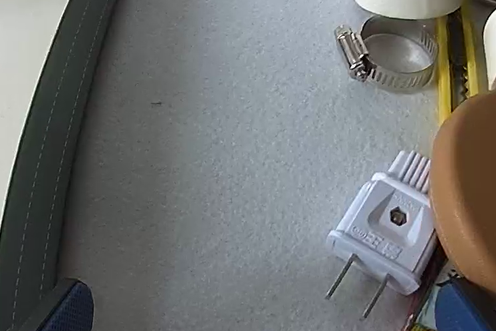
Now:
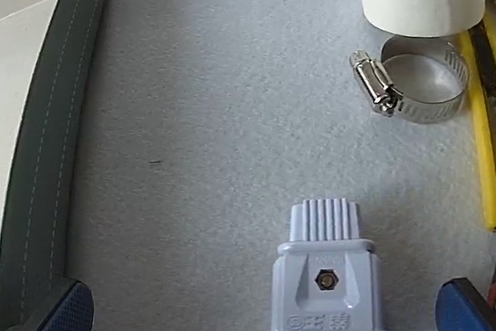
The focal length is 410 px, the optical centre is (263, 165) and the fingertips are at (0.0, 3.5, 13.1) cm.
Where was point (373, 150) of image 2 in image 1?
[345, 109]
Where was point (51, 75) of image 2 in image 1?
[75, 21]
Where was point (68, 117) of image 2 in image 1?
[85, 64]
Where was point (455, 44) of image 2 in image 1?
[431, 28]
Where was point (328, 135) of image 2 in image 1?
[308, 93]
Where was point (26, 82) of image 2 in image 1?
[51, 32]
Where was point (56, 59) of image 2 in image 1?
[80, 13]
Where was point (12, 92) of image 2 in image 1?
[34, 40]
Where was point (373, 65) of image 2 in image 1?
[353, 37]
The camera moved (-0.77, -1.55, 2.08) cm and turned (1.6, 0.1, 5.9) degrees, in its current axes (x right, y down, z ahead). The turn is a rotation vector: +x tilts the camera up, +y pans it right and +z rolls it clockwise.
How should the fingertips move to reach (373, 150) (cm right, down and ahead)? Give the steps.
Same point in image 1: (345, 109)
Lens distortion: small
Corrected for the turn = (345, 109) rotated by (-1.6, -0.1, -5.9) degrees = (338, 113)
Disparity in y = 113 - 150 = -37 px
Pixels from centre = 113 - 165 = -52 px
Depth = (focal length * move down - pixels from centre * move ahead) / disparity = (410 * (-1.55) - (-52) * 2.08) / (-37) = (-635.5 - (-108.16)) / (-37) = -527.34 / (-37) = 14.3 cm
Right of the camera = (x - centre x) * depth / focal length = (373 - 263) * 14.3 / 410 = 3.8 cm
Down from the camera = (y - centre y) * depth / focal length = (150 - 165) * 14.3 / 410 = -0.5 cm
Offset = (right, down, depth) - fingertips = (3.8, -0.5, 14.3) - (0.0, 3.5, 13.1) = (3.8, -4.0, 1.2) cm
Between the fingers? no
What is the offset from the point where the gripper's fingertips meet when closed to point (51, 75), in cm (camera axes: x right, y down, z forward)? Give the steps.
Same point in image 1: (75, 21)
Lens distortion: too large to triangulate
Depth ≈ 13.8 cm
Right of the camera ≈ -8.0 cm
Down from the camera ≈ -3.4 cm
Offset = (right, down, depth) - fingertips = (-8.0, -3.4, 13.8) - (0.0, 3.5, 13.1) = (-8.0, -6.9, 0.7) cm
Between the fingers? no
